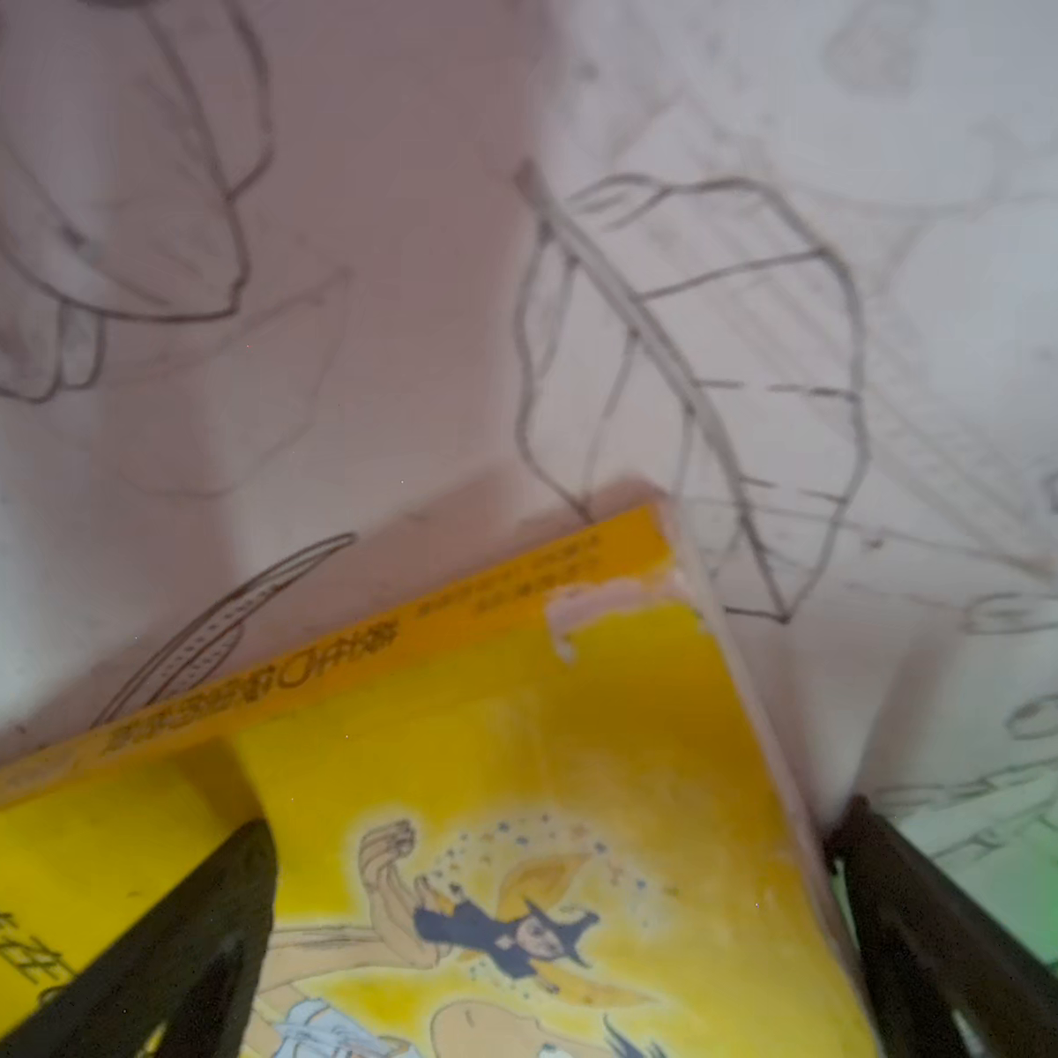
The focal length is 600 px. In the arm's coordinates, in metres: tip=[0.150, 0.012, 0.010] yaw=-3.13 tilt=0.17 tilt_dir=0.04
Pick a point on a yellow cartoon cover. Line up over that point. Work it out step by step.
Yellow cartoon cover: pixel (549, 875)
Going straight down, the gripper lands at: (548, 855)
Gap right in the image: about 0.001 m
Gap up in the image: about 0.005 m (measured in the arm's xy plane; from this camera angle, the point appears below the landing spot)
Image right, in the arm's axes = (cos(yaw), sin(yaw)) = (cos(-3.13), sin(-3.13)) = (-1.000, -0.012)
Image up, in the arm's axes = (-sin(yaw), cos(yaw)) = (0.012, -1.000)
Move = gap right * image right + gap up * image up = 0.001 * (-1.000, -0.012) + 0.005 * (0.012, -1.000) = (-0.001, -0.005) m
Target = tip + move = (0.150, 0.012) + (-0.001, -0.005) = (0.149, 0.007) m
Distance to move = sqrt((-0.001)^2 + (-0.005)^2) = 0.005 m
Lined up already (within 0.02 m)? 0.005 < 0.02, so yes
